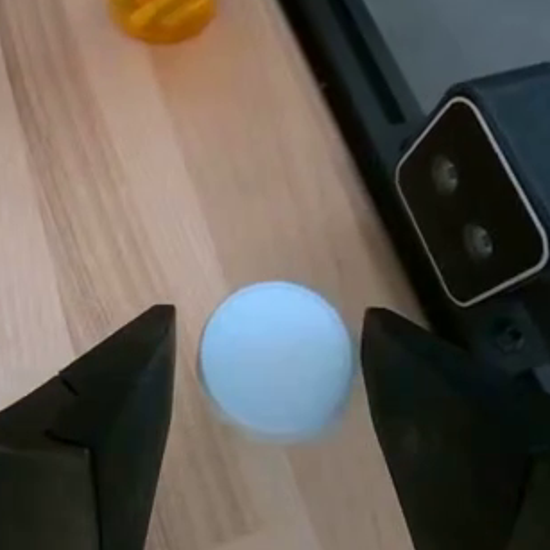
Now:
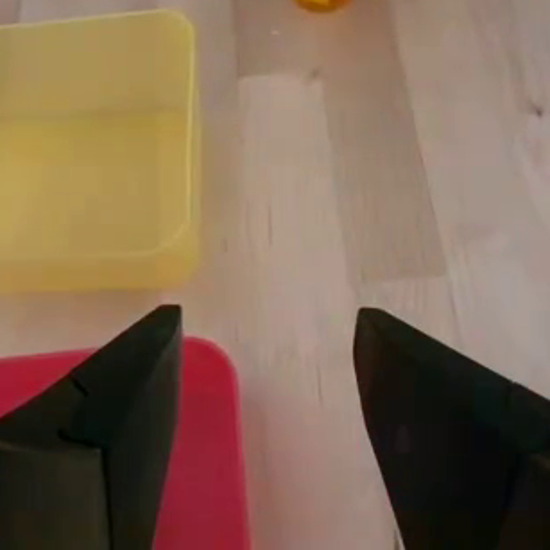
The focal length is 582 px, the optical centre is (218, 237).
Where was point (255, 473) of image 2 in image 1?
out of view
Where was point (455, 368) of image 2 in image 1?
on the gripper
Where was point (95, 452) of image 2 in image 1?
on the gripper
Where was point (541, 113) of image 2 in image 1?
out of view
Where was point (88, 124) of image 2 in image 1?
out of view
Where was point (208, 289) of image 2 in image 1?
out of view
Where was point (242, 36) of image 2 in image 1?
out of view
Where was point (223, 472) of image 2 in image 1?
out of view
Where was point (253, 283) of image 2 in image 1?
out of view
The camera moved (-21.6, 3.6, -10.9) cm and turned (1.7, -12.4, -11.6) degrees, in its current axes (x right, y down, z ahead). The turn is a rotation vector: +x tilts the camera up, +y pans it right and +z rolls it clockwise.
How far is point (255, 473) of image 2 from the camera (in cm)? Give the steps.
Match in image 1: out of view, so can't triangulate
Depth by eye ≈ 25.7 cm
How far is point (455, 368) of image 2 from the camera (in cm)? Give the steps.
Match in image 1: it moves with the camera, so can't triangulate
Depth by eye ≈ 7.8 cm
